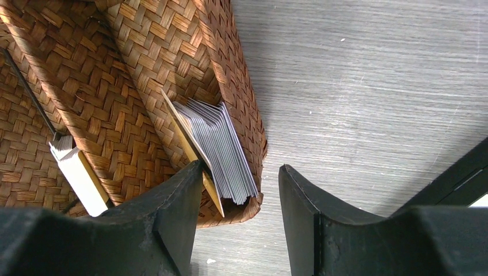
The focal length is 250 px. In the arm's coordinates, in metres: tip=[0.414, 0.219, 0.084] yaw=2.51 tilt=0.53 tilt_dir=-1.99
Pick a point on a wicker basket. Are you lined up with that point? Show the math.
Wicker basket: at (144, 69)
Spot straight below the gripper: (240, 167)
Error right in the image ≈ -0.087 m
Error up in the image ≈ 0.049 m
Image right, in the arm's axes = (cos(yaw), sin(yaw)) = (cos(2.51), sin(2.51)) = (-0.807, 0.590)
Image up, in the arm's axes = (-sin(yaw), cos(yaw)) = (-0.590, -0.807)
Move = error right × image right + error up × image up = -0.087 × (-0.807, 0.590) + 0.049 × (-0.590, -0.807) = (0.041, -0.091) m
New position = tip + move = (0.414, 0.219) + (0.041, -0.091) = (0.455, 0.128) m
Length of the move = √(0.041² + (-0.091)²) = 0.100 m
Lined up (within 0.02 m)? 0.100 ≥ 0.02, so no
